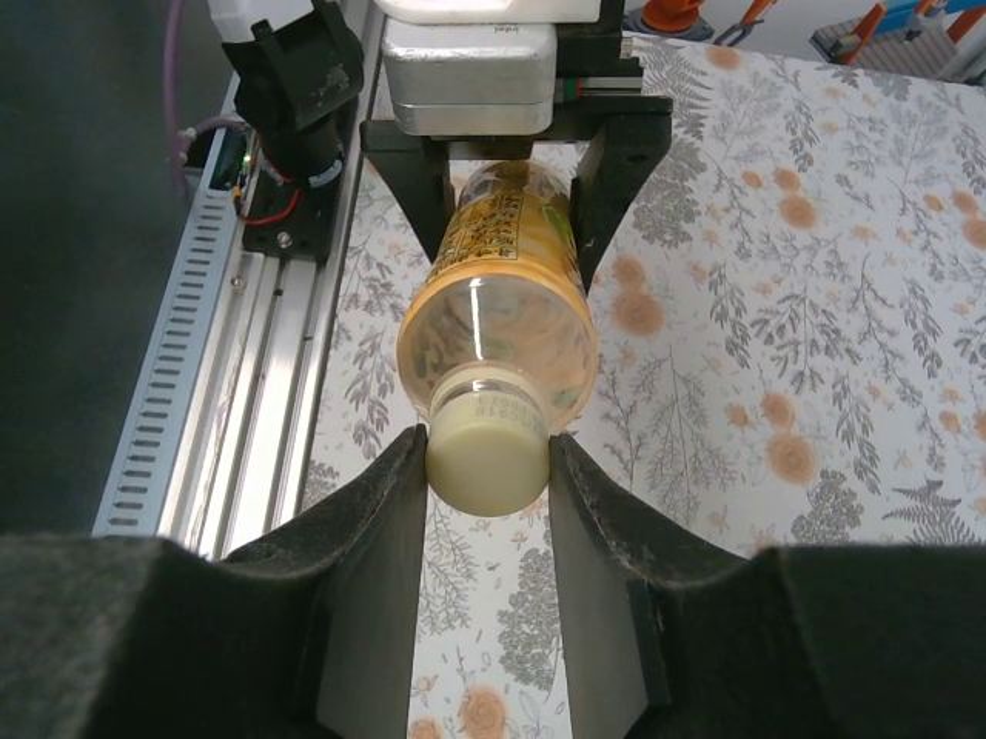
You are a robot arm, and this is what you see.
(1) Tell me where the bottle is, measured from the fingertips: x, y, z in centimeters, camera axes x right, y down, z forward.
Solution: (0.2, -2.6, 2.3)
